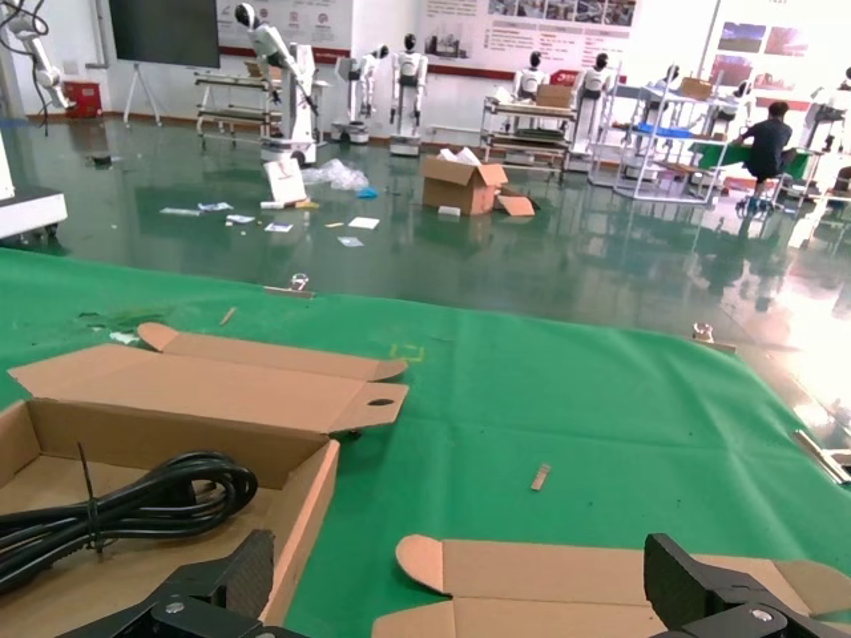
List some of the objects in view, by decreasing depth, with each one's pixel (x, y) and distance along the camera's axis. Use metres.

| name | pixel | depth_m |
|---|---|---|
| metal cart | [228, 117] | 5.504 |
| red box | [85, 97] | 5.396 |
| metal cart | [549, 154] | 5.340 |
| white humanoid robot | [354, 72] | 5.324 |
| white humanoid robot | [410, 67] | 5.243 |
| white humanoid robot | [301, 140] | 5.085 |
| white humanoid robot | [528, 80] | 5.008 |
| brown cardboard box | [555, 96] | 4.935 |
| white humanoid robot | [592, 85] | 4.848 |
| clear plastic bag | [339, 176] | 4.728 |
| white humanoid robot | [737, 113] | 4.459 |
| brown cardboard box | [693, 88] | 4.414 |
| brown cardboard box | [467, 188] | 4.106 |
| white humanoid robot | [21, 210] | 2.527 |
| open cardboard box | [274, 410] | 0.425 |
| black coiled cable | [189, 495] | 0.351 |
| brown cardboard box | [495, 589] | 0.337 |

